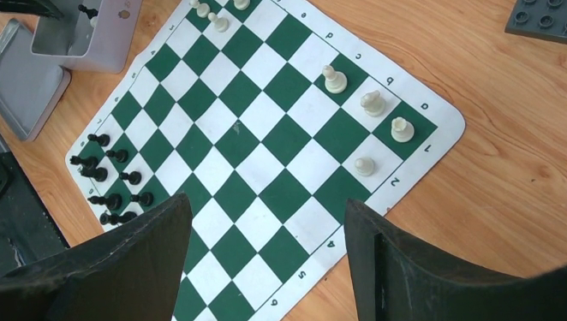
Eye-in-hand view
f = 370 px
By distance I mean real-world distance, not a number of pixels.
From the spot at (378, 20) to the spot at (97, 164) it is 35.6 cm.
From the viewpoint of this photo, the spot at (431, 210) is 28.5 cm away.
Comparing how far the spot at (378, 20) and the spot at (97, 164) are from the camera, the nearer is the spot at (378, 20).
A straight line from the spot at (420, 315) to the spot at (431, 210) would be 23.5 cm long.
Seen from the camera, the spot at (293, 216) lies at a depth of 32.8 cm.
